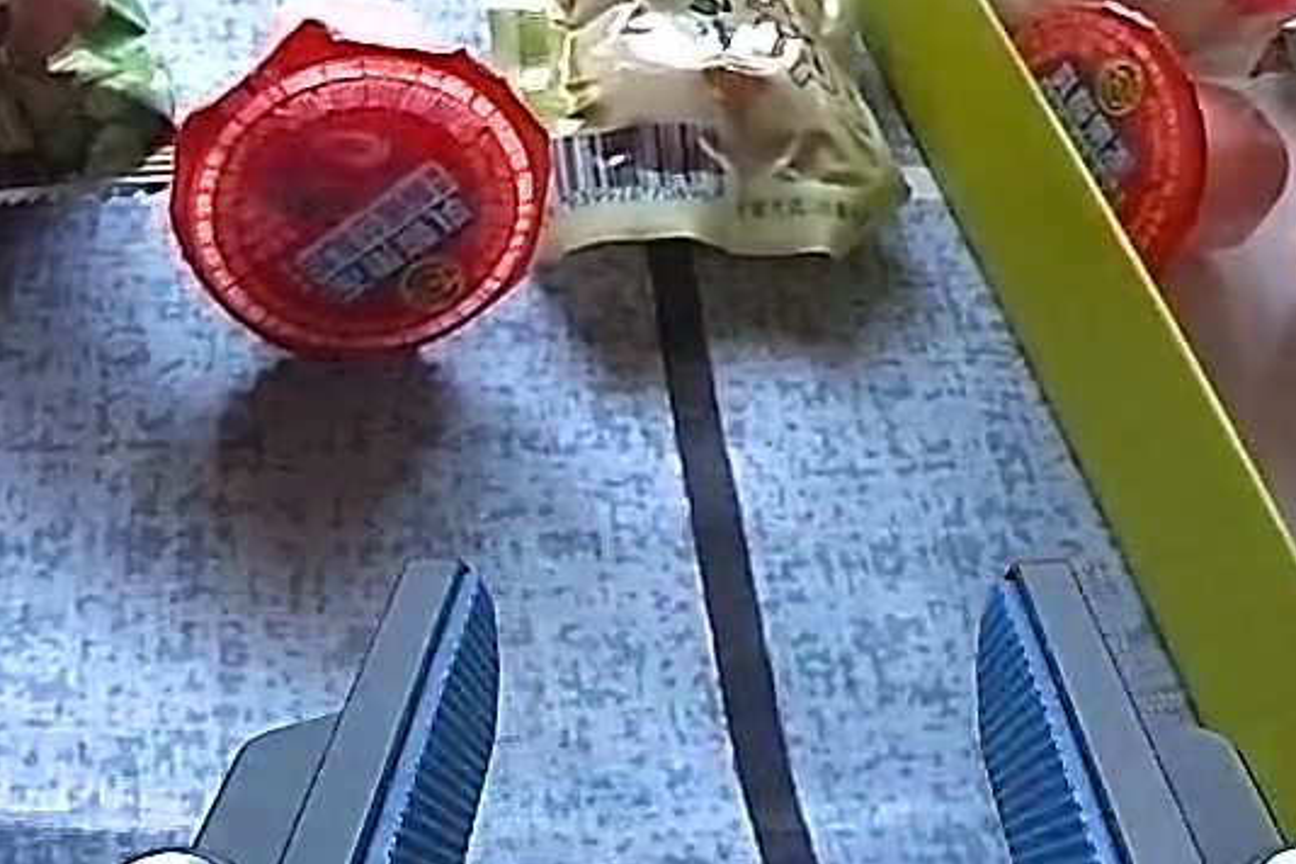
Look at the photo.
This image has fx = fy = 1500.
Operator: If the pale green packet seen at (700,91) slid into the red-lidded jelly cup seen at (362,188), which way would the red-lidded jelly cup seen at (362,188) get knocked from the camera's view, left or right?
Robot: left
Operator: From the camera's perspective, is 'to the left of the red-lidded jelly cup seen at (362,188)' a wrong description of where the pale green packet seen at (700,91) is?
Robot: yes
